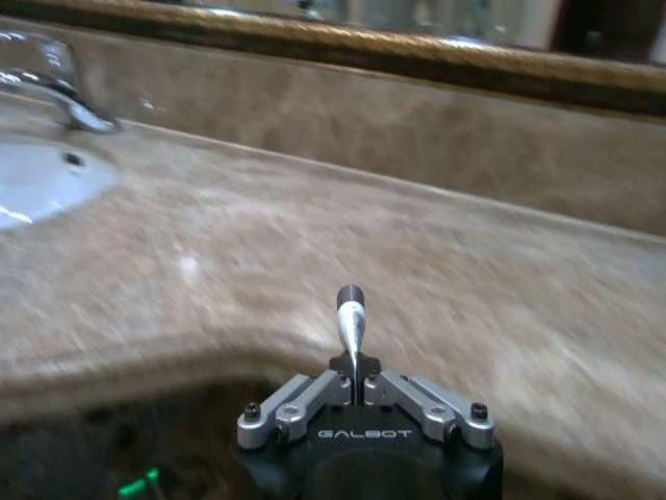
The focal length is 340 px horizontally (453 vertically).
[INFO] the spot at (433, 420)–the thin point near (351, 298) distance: 112 millimeters
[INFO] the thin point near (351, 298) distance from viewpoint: 228 millimeters
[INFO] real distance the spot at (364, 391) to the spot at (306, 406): 47 millimeters
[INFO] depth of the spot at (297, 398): 140 millimeters
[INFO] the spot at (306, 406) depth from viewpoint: 132 millimeters
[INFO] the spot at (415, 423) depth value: 130 millimeters
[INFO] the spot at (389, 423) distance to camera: 129 millimeters
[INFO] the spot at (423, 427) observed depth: 125 millimeters
